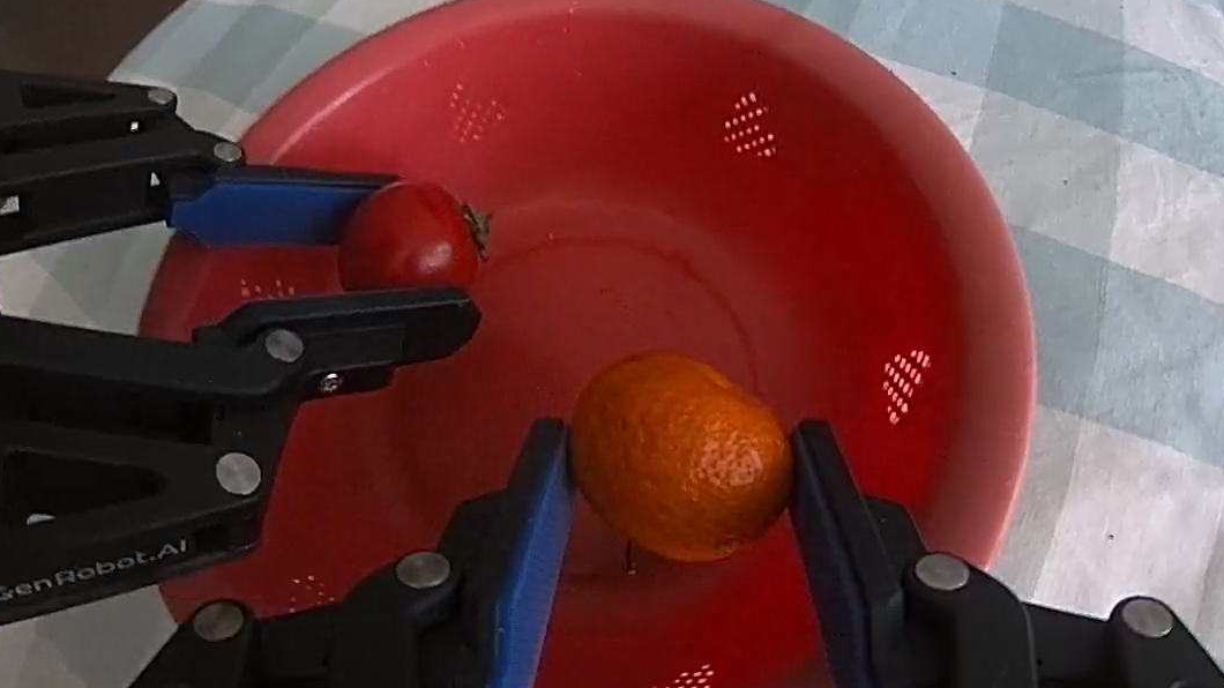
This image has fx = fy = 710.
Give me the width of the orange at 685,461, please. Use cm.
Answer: 3.8 cm wide.
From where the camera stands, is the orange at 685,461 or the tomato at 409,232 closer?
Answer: The closer one is the orange.
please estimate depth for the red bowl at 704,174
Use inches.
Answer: It's roughly 7.7 in from the lens.
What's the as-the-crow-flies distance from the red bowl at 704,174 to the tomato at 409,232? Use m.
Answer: I'd say 0.085 m.
